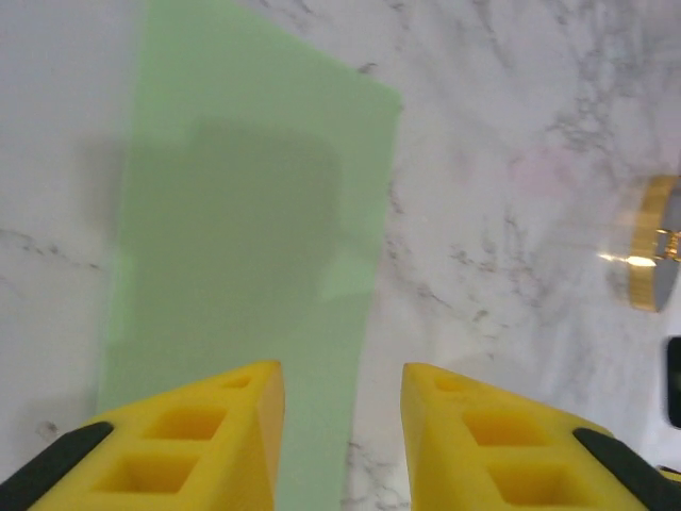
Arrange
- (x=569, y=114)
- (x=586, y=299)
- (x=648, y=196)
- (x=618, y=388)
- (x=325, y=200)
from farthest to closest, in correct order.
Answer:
(x=618, y=388) → (x=648, y=196) → (x=586, y=299) → (x=569, y=114) → (x=325, y=200)

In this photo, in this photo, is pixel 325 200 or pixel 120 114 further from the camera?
pixel 325 200

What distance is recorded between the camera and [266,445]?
0.077 metres

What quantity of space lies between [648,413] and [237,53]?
26.16 inches

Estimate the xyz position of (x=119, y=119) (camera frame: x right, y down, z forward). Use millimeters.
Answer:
(-54, -33, 102)

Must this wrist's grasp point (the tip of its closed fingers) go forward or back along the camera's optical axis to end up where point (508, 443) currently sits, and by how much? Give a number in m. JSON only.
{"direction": "back", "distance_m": 0.025}

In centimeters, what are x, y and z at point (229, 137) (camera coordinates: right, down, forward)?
(-3.2, -3.4, 12.1)

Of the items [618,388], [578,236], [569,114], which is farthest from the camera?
[618,388]

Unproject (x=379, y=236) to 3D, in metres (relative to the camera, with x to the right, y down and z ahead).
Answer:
(0.016, -0.007, 0.170)

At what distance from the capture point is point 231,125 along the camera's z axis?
12.1 centimetres

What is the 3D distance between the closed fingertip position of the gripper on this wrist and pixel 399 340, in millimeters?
97

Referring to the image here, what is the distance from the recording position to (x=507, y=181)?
0.765ft

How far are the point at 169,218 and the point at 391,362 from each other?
11.7cm

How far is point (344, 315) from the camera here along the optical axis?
16.3 cm

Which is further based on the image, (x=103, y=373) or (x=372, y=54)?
(x=372, y=54)

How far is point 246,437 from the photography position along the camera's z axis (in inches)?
2.48

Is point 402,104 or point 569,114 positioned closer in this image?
point 402,104

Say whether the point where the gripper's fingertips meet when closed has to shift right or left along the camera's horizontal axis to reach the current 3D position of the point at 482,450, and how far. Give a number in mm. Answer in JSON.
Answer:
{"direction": "right", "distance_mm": 19}

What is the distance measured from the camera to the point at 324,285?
0.503ft

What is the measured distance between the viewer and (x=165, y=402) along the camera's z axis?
7.0cm

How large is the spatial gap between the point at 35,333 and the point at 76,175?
0.038 meters

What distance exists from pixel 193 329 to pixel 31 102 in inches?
2.69

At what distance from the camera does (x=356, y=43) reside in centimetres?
14.8

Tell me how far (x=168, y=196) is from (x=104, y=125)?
0.023m

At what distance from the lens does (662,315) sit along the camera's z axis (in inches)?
21.09

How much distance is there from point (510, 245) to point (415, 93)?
0.392ft

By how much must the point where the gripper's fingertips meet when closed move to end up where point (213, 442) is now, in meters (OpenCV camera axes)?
(-0.019, -0.003, -0.036)
